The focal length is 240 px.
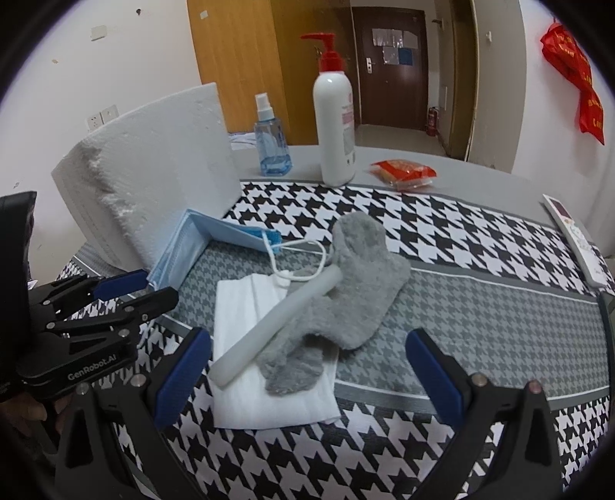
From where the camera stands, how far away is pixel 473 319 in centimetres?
14.0

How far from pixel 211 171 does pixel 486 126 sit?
1735 millimetres

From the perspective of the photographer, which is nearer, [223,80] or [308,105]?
[223,80]

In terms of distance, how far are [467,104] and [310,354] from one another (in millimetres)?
2754

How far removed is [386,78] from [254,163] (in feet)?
11.40

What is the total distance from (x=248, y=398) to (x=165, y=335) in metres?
0.09

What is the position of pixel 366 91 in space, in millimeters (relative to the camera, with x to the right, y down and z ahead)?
(882, -2531, 2753)

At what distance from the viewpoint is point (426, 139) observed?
2584 mm

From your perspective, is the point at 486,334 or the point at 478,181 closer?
the point at 486,334

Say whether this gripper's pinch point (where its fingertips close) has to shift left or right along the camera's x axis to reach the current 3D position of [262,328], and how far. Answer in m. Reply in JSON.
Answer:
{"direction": "left", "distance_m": 0.028}

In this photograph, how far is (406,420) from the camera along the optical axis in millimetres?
104

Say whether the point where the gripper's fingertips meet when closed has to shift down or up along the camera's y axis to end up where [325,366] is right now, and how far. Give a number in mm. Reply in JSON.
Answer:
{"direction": "down", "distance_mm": 28}

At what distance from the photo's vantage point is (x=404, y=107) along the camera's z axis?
107.56 inches

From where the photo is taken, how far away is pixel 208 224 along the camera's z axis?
20.8 centimetres

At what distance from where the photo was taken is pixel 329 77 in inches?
7.86

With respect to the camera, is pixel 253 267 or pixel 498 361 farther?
pixel 253 267

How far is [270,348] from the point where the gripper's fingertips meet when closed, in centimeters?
2.9

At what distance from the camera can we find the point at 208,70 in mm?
1029

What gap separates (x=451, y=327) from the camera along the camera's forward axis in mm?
140

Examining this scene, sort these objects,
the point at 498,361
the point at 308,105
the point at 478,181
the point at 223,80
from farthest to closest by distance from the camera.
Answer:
1. the point at 308,105
2. the point at 223,80
3. the point at 478,181
4. the point at 498,361

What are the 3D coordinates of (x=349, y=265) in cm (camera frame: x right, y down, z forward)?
(3.1, 0.3, 17.1)

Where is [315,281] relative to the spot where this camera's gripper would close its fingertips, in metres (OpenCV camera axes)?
(0.004, -0.024, 0.023)

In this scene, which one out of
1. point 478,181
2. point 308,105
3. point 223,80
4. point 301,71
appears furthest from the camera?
point 308,105

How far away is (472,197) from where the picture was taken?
0.819ft

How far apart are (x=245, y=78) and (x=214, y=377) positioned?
151.1 cm

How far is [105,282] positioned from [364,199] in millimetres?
277

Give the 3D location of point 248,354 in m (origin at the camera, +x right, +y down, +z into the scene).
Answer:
(-0.036, 0.057, 0.132)
